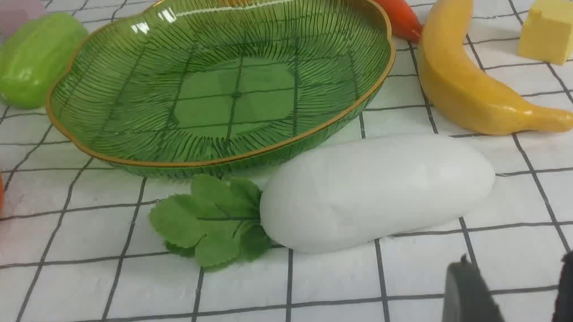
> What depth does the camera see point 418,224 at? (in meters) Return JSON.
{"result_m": 0.259}
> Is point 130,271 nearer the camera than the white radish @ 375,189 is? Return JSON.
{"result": false}
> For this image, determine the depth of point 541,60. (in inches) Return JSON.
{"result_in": 14.9}
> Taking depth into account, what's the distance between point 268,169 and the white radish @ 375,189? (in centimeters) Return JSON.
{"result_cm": 9.8}
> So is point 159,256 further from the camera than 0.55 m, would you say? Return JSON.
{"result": false}
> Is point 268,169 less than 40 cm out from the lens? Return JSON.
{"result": true}
